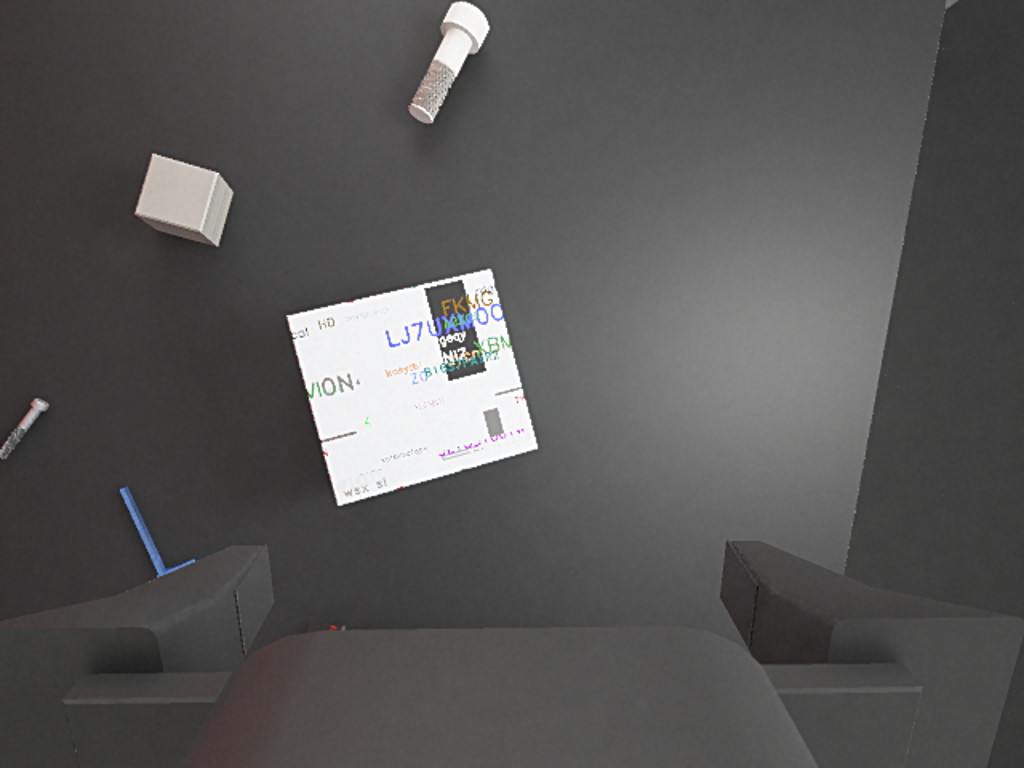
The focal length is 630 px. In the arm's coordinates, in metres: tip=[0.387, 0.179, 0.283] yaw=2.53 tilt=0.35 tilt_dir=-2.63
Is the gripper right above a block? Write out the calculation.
Block: pixel (184, 200)
Spot straight below the gripper: (434, 463)
Error right in the image ≈ -0.156 m
Error up in the image ≈ 0.168 m
Image right, in the arm's axes = (cos(yaw), sin(yaw)) = (cos(2.53), sin(2.53)) = (-0.819, 0.574)
Image up, in the arm's axes = (-sin(yaw), cos(yaw)) = (-0.574, -0.819)
Move = error right × image right + error up × image up = -0.156 × (-0.819, 0.574) + 0.168 × (-0.574, -0.819) = (0.031, -0.227) m
Goal = tip + move = (0.387, 0.179) + (0.031, -0.227) = (0.418, -0.048) m
Length of the move = √(0.031² + (-0.227)²) = 0.229 m
Lined up (within 0.02 m)? 0.229 ≥ 0.02, so no
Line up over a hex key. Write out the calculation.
Hex key: pixel (148, 538)
Spot straight below the gripper: (434, 463)
Error right in the image ≈ -0.189 m
Error up in the image ≈ -0.053 m
Image right, in the arm's axes = (cos(yaw), sin(yaw)) = (cos(2.53), sin(2.53)) = (-0.819, 0.574)
Image up, in the arm's axes = (-sin(yaw), cos(yaw)) = (-0.574, -0.819)
Move = error right × image right + error up × image up = -0.189 × (-0.819, 0.574) + (-0.053) × (-0.574, -0.819) = (0.185, -0.065) m
Goal = tip + move = (0.387, 0.179) + (0.185, -0.065) = (0.572, 0.114) m
Length of the move = √(0.185² + (-0.065)²) = 0.196 m
Lined up to begin with (within 0.02 m)? 0.196 ≥ 0.02, so no
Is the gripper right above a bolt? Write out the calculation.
Bolt: pixel (23, 426)
Spot straight below the gripper: (434, 463)
Error right in the image ≈ -0.263 m
Error up in the image ≈ 0.025 m
Image right, in the arm's axes = (cos(yaw), sin(yaw)) = (cos(2.53), sin(2.53)) = (-0.819, 0.574)
Image up, in the arm's axes = (-sin(yaw), cos(yaw)) = (-0.574, -0.819)
Move = error right × image right + error up × image up = -0.263 × (-0.819, 0.574) + 0.025 × (-0.574, -0.819) = (0.201, -0.171) m
Goal = tip + move = (0.387, 0.179) + (0.201, -0.171) = (0.588, 0.008) m
Length of the move = √(0.201² + (-0.171)²) = 0.264 m
Lined up (within 0.02 m)? 0.264 ≥ 0.02, so no
